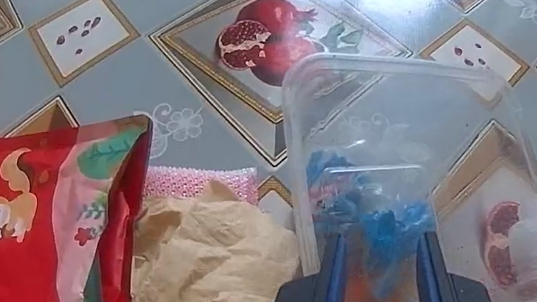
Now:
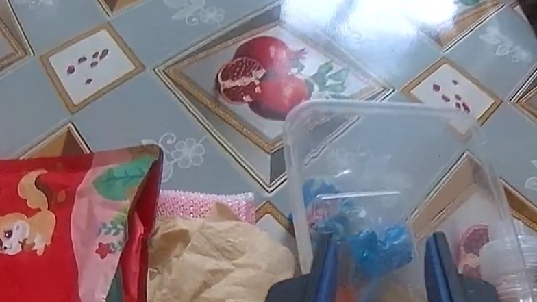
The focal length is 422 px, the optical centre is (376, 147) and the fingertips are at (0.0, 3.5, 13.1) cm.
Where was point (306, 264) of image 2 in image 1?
[308, 250]
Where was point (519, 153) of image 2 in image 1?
out of view
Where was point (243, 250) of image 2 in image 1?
[241, 234]
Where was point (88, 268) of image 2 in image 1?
[67, 256]
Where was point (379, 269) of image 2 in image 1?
[398, 253]
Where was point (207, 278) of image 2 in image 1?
[198, 267]
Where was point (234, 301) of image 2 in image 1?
[228, 294]
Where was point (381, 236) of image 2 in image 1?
[400, 216]
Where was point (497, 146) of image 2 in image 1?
[525, 115]
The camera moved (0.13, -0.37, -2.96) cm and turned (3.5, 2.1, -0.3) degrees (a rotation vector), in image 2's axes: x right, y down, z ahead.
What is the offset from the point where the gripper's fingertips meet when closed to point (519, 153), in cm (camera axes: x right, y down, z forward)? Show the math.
In image 1: out of view, so can't triangulate
Estimated depth ≈ 33.7 cm
Right of the camera ≈ 11.9 cm
Down from the camera ≈ 0.4 cm
From the fingertips = (right, down, depth) - fingertips = (11.9, 0.4, 33.7) - (0.0, 3.5, 13.1) = (11.9, -3.1, 20.6) cm
Is that point where the fingertips would close? no
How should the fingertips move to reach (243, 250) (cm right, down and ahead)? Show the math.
In image 1: (241, 234)
Lens distortion: too large to triangulate
Estimated depth ≈ 20.0 cm
Right of the camera ≈ -6.7 cm
Down from the camera ≈ 5.2 cm
From the fingertips = (right, down, depth) - fingertips = (-6.7, 5.2, 20.0) - (0.0, 3.5, 13.1) = (-6.7, 1.7, 6.9) cm
Is that point where the fingertips would close? no
